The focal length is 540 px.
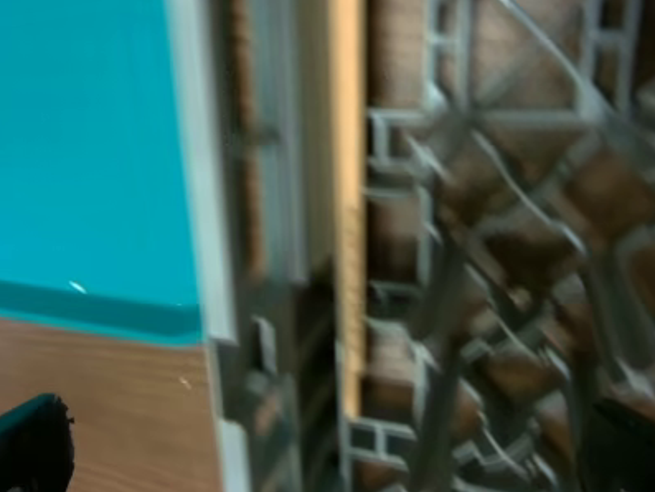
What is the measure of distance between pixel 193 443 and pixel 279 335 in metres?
0.17

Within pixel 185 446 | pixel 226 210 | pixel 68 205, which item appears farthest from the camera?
pixel 185 446

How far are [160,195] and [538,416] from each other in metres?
0.20

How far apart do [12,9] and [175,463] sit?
270mm

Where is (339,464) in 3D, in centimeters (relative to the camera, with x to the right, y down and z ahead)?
(0.6, 10.8, 26.8)

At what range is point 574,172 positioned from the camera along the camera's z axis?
0.652 ft

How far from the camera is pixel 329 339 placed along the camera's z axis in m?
0.23

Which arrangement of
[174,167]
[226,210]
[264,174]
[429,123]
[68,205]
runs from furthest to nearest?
1. [68,205]
2. [174,167]
3. [429,123]
4. [264,174]
5. [226,210]

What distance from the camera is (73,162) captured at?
277mm

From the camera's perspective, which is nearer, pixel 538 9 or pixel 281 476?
pixel 538 9

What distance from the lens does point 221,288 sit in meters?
0.15

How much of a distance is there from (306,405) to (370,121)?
11.7cm

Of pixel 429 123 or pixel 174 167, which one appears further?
pixel 174 167

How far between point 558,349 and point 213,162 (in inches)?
6.48

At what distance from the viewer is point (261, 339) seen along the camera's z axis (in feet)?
0.58

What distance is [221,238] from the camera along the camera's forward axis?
0.472ft

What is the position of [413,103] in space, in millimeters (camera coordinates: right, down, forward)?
(33, -55, 206)

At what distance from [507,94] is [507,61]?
12 mm

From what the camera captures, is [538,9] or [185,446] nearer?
[538,9]

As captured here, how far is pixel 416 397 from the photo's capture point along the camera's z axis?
0.25 metres

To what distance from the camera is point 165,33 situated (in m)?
0.23

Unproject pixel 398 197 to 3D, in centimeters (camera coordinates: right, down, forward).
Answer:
(2.9, -2.0, 22.3)

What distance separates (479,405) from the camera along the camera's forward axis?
22.7 centimetres
